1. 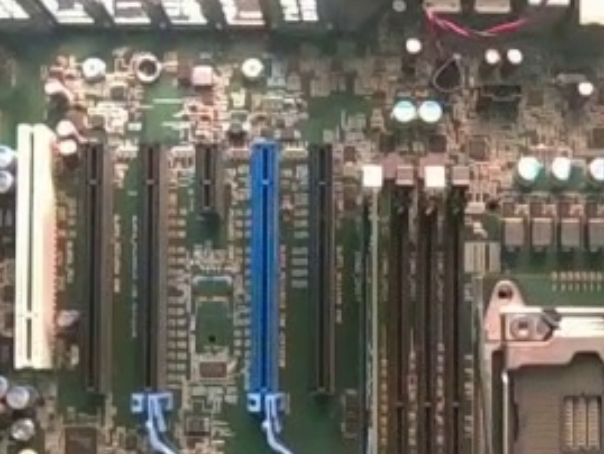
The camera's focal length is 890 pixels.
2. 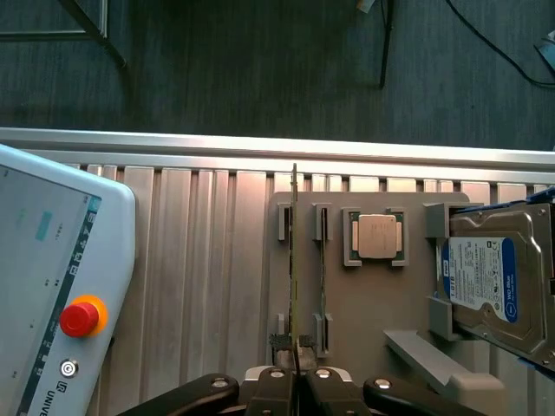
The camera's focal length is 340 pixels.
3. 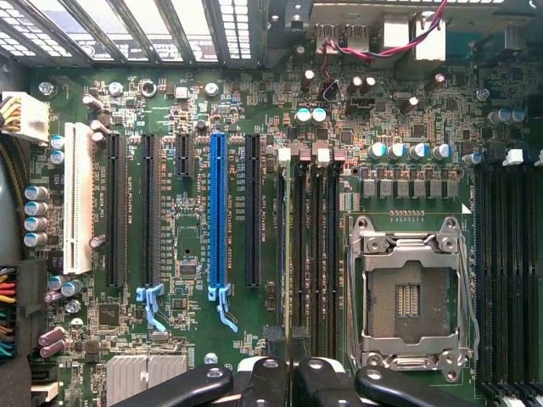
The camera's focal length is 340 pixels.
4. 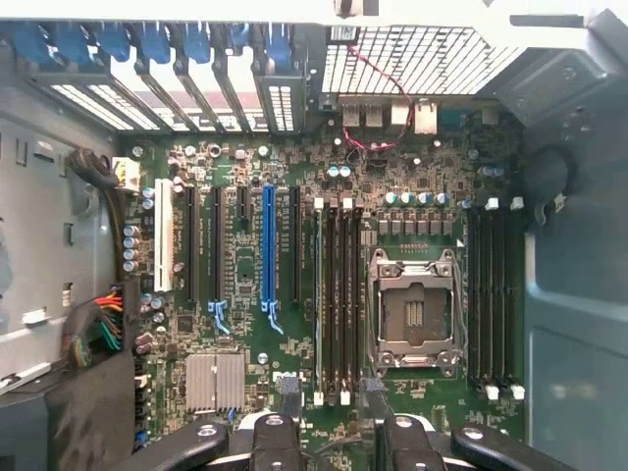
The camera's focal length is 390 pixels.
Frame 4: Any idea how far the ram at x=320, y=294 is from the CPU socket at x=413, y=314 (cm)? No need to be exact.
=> Approximately 8 centimetres
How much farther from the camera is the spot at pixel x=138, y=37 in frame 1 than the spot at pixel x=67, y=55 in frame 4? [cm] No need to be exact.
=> 15 centimetres
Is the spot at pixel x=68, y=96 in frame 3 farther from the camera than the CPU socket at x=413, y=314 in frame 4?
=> No
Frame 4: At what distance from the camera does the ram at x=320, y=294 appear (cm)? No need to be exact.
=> Approximately 29 centimetres
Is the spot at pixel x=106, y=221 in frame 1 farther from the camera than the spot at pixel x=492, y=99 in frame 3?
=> Yes
